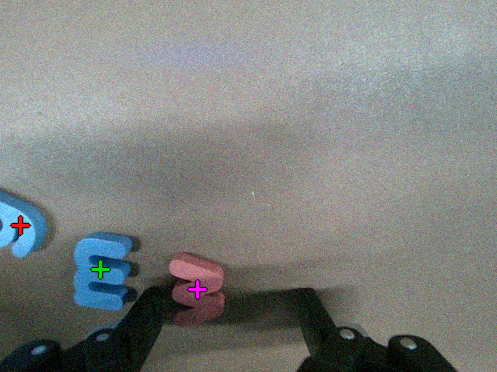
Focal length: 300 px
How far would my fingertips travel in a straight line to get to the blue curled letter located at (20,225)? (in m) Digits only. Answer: 0.107
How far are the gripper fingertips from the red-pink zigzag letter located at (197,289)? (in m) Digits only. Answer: 0.029
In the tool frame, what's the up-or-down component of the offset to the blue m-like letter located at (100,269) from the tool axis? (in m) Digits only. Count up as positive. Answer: 0.024
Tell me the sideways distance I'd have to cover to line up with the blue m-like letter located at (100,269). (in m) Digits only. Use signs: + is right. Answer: -0.059
